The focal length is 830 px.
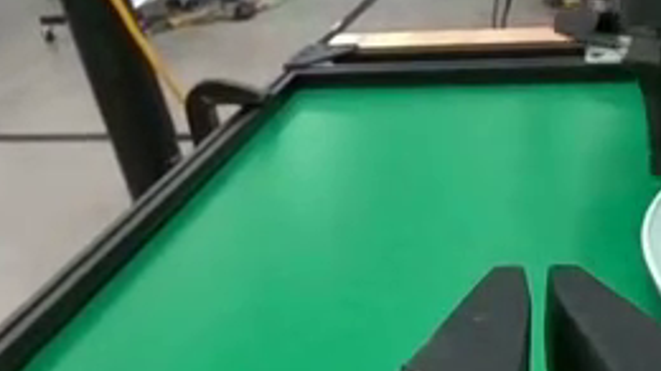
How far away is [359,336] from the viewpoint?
0.449 metres

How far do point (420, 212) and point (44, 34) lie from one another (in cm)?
464.5

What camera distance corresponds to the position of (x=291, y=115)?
758 millimetres

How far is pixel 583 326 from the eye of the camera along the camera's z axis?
0.084 meters

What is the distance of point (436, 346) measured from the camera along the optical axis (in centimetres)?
7.9

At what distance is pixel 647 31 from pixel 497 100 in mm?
243

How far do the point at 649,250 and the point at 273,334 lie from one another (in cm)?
21.0

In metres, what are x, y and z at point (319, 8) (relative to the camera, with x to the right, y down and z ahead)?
(-0.048, -0.938, 4.415)

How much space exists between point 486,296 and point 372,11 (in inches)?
166.58

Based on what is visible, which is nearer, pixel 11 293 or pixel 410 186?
pixel 410 186

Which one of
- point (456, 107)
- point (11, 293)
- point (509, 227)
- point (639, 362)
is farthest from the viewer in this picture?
point (11, 293)

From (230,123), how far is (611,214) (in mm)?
353

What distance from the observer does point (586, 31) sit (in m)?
0.517

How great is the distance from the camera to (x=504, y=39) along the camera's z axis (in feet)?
2.694

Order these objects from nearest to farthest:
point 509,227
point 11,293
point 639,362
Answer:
point 639,362 → point 509,227 → point 11,293

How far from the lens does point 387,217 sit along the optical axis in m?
0.562

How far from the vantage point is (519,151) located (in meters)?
0.616

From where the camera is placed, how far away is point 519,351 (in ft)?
0.258

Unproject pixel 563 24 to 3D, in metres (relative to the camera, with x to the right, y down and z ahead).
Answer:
(0.153, -0.106, 0.524)

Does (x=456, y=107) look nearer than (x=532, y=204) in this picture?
No

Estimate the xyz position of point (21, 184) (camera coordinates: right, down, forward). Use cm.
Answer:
(-105.3, -0.6, 304.3)

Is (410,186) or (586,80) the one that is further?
(586,80)

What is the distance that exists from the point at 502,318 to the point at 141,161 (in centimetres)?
179.3
